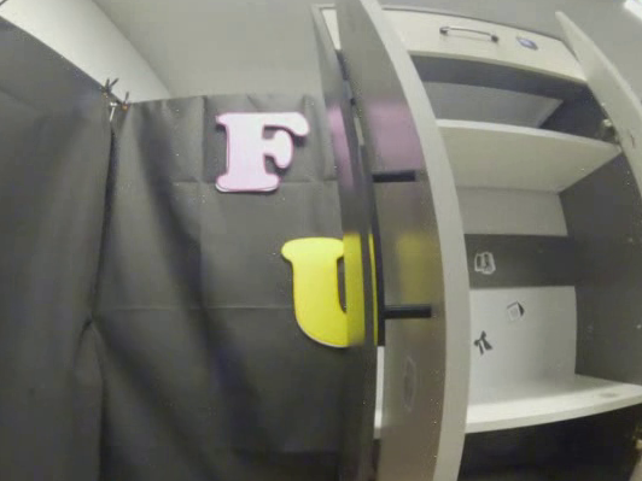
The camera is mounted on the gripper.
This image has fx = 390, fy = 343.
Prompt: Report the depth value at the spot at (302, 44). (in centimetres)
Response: 221.3 centimetres

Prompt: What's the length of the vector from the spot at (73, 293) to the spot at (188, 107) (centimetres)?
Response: 71.3 centimetres

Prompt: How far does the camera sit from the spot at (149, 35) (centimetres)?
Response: 198.2 centimetres

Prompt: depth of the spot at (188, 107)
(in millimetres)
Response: 1077 millimetres

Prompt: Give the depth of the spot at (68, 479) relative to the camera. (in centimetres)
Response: 55.9 centimetres

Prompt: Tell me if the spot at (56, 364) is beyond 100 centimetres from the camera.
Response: no

